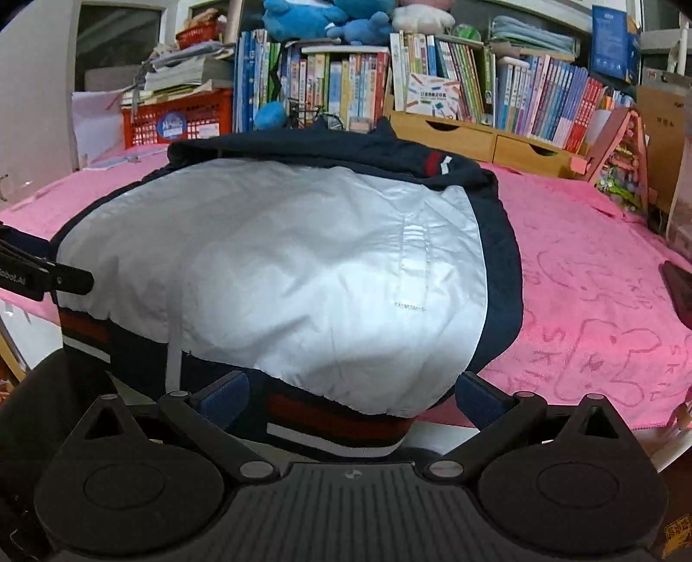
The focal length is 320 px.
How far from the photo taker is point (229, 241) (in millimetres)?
198

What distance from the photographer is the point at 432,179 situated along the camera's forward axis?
13.68 inches

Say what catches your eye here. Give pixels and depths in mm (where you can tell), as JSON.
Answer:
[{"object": "striped hem band", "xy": [337, 415]}, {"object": "jacket", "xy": [281, 260], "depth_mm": 190}, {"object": "pink toy house", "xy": [623, 151]}]

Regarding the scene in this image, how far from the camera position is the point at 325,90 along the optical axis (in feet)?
2.059

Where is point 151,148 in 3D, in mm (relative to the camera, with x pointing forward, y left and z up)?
(623, 497, 369)

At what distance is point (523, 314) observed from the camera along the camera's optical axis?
17.9cm

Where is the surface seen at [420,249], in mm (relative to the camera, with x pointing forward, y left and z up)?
(200, -43, 31)

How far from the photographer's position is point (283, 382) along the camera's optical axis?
180 millimetres

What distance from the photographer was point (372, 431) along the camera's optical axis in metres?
0.177

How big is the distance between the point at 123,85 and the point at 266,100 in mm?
475

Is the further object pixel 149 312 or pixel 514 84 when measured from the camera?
pixel 514 84

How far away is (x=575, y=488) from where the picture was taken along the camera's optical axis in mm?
41

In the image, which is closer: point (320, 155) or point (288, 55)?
point (320, 155)

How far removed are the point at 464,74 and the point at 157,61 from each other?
75.3 centimetres

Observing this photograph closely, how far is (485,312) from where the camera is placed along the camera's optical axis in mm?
169

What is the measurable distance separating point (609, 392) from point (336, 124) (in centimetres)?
71.7

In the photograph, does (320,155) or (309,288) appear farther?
(320,155)

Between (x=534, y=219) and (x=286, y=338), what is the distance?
31.7cm
